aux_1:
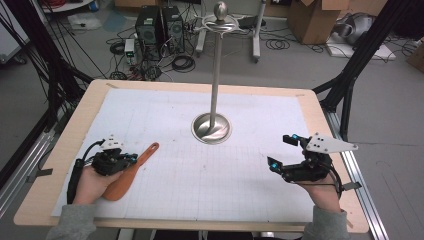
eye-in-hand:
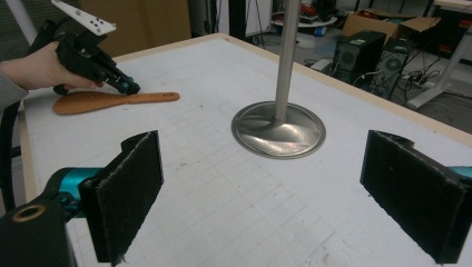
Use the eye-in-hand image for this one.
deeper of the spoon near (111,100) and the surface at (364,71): The surface at (364,71).
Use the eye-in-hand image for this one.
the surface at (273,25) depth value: 296 centimeters.
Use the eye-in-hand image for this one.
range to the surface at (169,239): 24 centimeters.
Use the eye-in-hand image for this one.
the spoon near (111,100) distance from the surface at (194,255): 34 centimeters.
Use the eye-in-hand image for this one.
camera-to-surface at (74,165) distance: 33 centimeters.
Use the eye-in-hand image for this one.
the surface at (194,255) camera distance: 23 centimeters.
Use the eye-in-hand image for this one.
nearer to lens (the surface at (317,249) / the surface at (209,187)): The surface at (317,249).
